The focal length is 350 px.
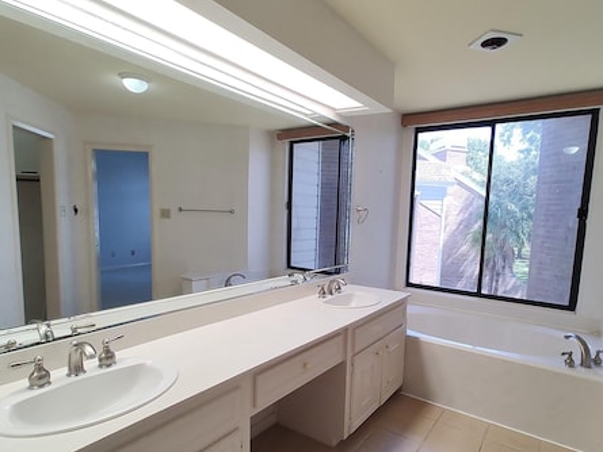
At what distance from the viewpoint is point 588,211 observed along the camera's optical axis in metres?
2.54

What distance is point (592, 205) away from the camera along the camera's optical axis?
2526 mm

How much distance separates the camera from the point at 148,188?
1.54 metres

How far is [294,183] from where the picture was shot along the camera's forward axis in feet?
7.42

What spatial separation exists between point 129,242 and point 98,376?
0.55m

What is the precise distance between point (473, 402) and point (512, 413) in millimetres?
233

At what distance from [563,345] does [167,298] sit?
8.97ft

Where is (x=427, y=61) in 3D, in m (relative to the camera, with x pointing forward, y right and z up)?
(2.15, 0.77, 0.98)

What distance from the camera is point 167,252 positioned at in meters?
1.58

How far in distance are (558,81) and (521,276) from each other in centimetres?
151

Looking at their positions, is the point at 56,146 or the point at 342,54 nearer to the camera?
the point at 56,146

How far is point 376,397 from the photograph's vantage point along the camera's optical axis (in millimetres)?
2075

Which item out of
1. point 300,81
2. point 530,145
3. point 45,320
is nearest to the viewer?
point 45,320

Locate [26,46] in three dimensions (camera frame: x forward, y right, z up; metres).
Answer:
(1.20, -0.84, 0.55)

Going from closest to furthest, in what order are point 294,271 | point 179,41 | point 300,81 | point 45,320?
point 45,320, point 179,41, point 300,81, point 294,271

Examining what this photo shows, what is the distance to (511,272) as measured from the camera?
2.90m

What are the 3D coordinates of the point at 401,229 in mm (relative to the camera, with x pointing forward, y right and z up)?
(3480, 1035, -48)

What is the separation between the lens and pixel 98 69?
1.37 metres

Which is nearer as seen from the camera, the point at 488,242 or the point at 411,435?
the point at 411,435

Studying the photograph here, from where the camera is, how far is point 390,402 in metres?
2.34

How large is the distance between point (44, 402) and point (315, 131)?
1.93 metres

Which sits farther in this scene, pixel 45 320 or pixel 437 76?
pixel 437 76

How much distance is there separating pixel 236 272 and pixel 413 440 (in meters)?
1.45
